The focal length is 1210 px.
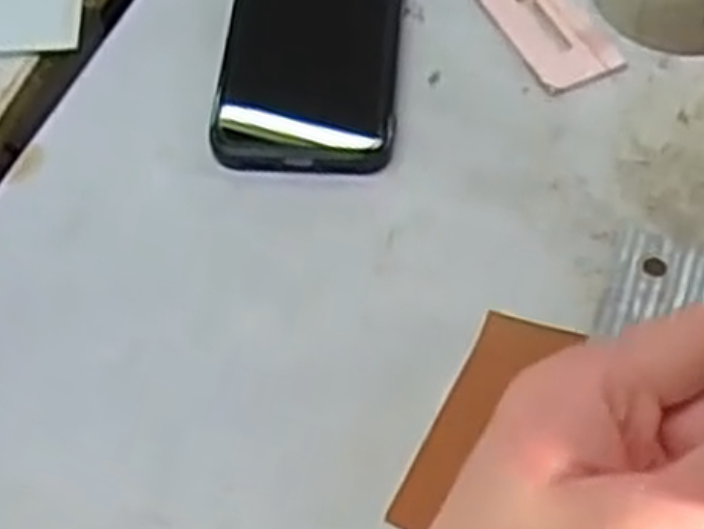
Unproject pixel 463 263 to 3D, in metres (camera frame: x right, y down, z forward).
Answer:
(0.045, 0.000, 0.484)

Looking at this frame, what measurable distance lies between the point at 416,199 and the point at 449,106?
0.052 m

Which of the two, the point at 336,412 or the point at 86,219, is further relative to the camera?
the point at 86,219

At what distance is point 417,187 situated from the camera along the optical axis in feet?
1.647

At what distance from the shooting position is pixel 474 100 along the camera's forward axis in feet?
1.735

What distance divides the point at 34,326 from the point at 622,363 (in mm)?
262

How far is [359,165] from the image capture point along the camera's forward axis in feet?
1.658

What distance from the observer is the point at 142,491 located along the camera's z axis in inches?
16.53

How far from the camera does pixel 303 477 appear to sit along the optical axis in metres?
0.427

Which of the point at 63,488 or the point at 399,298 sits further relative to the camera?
the point at 399,298

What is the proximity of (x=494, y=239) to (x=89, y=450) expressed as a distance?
0.180 metres

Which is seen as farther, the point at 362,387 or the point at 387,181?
the point at 387,181

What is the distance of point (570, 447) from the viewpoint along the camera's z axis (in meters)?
0.261

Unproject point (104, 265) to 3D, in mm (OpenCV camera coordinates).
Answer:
(-96, 1, 476)

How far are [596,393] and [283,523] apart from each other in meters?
0.182

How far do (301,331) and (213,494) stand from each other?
2.89 inches

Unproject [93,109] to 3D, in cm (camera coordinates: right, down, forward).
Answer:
(-11.1, -6.6, 53.2)

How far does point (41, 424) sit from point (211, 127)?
147 mm

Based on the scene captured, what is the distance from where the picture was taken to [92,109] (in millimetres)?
532

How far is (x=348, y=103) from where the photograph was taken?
1.720 feet

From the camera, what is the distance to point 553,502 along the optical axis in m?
0.252
